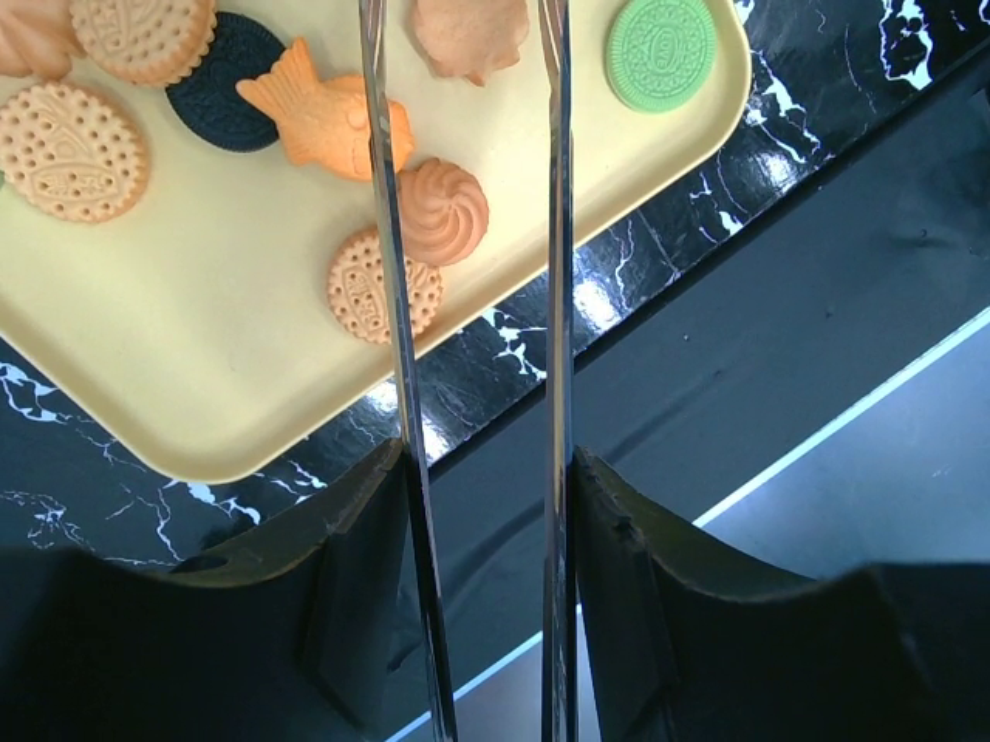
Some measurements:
Scanning the image like a line of English text, which would you come to first, the green cookie near 664,53 or the swirl cookie near 441,212?
the swirl cookie

If the robot pushed the swirl cookie near 441,212 sideways toward the green cookie near 664,53, would it push to the right or left, as seen by the camera?
right

Once the picture is rotated 180 degrees, which would have the smaller top-origin y pixel value, the green cookie near 664,53 or the swirl cookie near 441,212?
the swirl cookie

